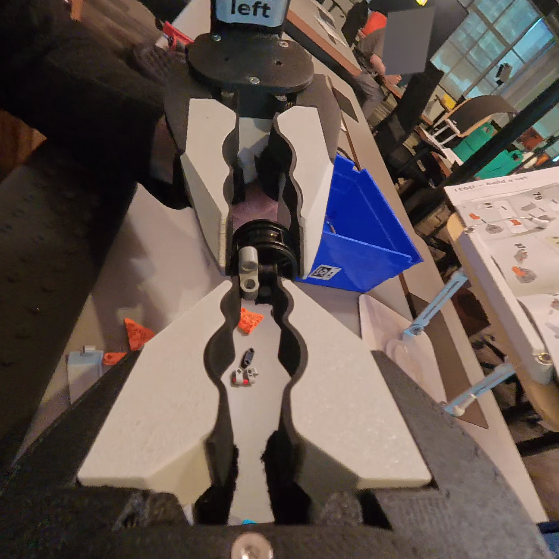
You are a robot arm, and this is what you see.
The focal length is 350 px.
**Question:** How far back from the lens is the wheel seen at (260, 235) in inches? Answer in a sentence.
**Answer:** The wheel seen at (260, 235) lies at roughly 6.0 in from the camera.

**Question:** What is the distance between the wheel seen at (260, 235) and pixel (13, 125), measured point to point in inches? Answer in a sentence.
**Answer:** The wheel seen at (260, 235) and pixel (13, 125) sit about 28.2 in from each other.

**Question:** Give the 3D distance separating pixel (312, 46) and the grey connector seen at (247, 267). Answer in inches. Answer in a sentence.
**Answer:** The segment joining pixel (312, 46) and the grey connector seen at (247, 267) has a length of 79.7 in.

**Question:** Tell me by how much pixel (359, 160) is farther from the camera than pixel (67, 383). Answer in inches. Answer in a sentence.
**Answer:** With pixel (67, 383) set to zero depth, pixel (359, 160) sits at 34.3 in.

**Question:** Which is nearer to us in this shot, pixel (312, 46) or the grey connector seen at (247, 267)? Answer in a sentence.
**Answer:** Between the grey connector seen at (247, 267) and pixel (312, 46), the nearer to the camera turns out to be the grey connector seen at (247, 267).

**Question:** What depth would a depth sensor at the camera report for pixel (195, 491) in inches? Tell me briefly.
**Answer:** The distance between the lens and pixel (195, 491) is 2.7 in.

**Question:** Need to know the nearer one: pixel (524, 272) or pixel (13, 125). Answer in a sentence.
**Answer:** Weighing pixel (524, 272) against pixel (13, 125) for camera distance, the nearer is pixel (524, 272).

